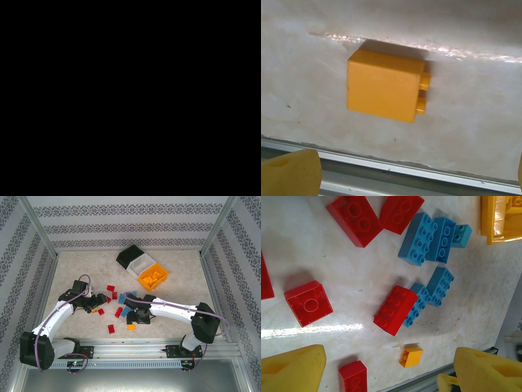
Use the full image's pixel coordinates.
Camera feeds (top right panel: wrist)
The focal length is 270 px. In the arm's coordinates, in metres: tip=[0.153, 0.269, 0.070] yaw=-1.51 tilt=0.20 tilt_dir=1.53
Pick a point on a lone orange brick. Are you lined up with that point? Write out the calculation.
Lone orange brick: pixel (386, 85)
Spot straight below the gripper: (441, 77)
Gap right in the picture ≈ -0.026 m
Gap up in the picture ≈ 0.002 m
Picture right, in the arm's axes = (cos(yaw), sin(yaw)) = (cos(-1.51), sin(-1.51)) = (0.061, -0.998)
Picture up, in the arm's axes = (-sin(yaw), cos(yaw)) = (0.998, 0.061)
Move = gap right · picture right + gap up · picture up = -0.026 · (0.061, -0.998) + 0.002 · (0.998, 0.061) = (0.000, 0.026) m
New position = tip + move = (0.153, 0.269) + (0.000, 0.026) = (0.153, 0.295) m
Length of the move = √(0.000² + 0.026²) = 0.026 m
Lined up (within 0.02 m)? 0.026 ≥ 0.02, so no
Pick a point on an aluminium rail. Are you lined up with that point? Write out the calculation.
Aluminium rail: pixel (404, 181)
Spot straight below the gripper: (441, 77)
Gap right in the picture ≈ -0.025 m
Gap up in the picture ≈ -0.091 m
Picture right, in the arm's axes = (cos(yaw), sin(yaw)) = (cos(-1.51), sin(-1.51)) = (0.061, -0.998)
Picture up, in the arm's axes = (-sin(yaw), cos(yaw)) = (0.998, 0.061)
Move = gap right · picture right + gap up · picture up = -0.025 · (0.061, -0.998) + (-0.091) · (0.998, 0.061) = (-0.092, 0.019) m
New position = tip + move = (0.153, 0.269) + (-0.092, 0.019) = (0.061, 0.288) m
Length of the move = √((-0.092)² + 0.019²) = 0.094 m
Lined up (within 0.02 m)? 0.094 ≥ 0.02, so no
